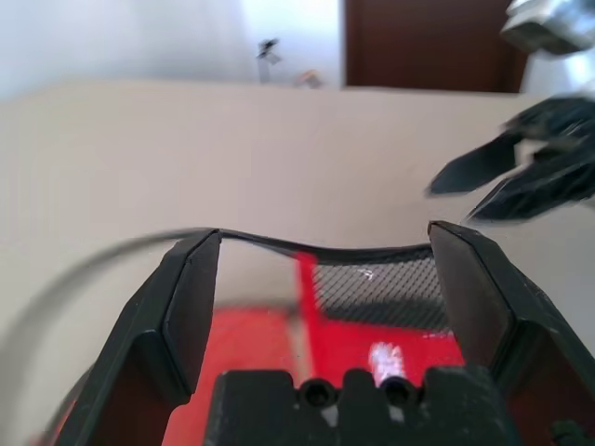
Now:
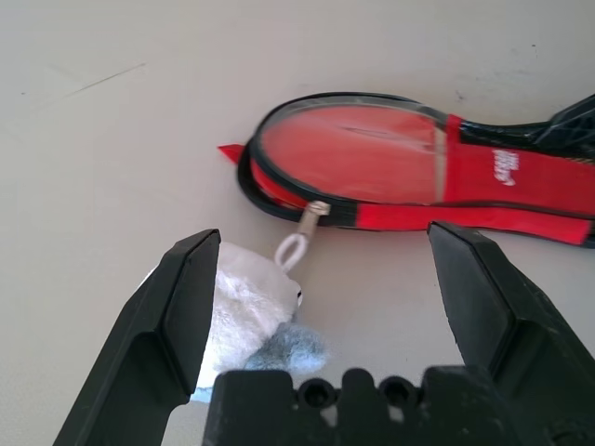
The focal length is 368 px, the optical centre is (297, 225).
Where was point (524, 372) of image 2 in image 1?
on the gripper
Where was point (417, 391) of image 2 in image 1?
on the gripper
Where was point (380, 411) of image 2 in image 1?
on the gripper
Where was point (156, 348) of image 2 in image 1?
on the gripper
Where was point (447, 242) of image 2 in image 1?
on the gripper
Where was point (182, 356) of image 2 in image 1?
on the gripper
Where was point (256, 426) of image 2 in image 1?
on the gripper
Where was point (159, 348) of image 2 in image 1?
on the gripper
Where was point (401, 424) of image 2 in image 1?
on the gripper
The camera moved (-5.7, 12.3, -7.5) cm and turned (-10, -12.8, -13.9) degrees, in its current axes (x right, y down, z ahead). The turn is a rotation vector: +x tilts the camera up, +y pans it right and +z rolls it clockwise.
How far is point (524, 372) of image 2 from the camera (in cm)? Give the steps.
Match in image 1: it moves with the camera, so can't triangulate
Depth ≈ 7.7 cm
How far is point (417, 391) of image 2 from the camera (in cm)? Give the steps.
Match in image 1: it moves with the camera, so can't triangulate
Depth ≈ 6.0 cm
